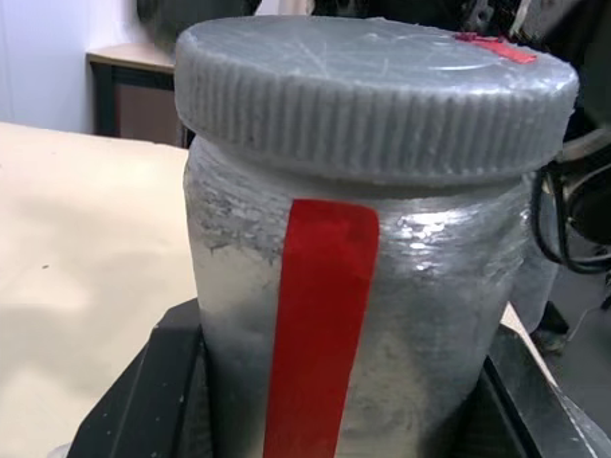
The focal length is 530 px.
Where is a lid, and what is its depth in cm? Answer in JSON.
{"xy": [380, 101], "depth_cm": 5.2}
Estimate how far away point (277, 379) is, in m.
0.065
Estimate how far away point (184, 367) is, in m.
0.070
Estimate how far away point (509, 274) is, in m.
0.064
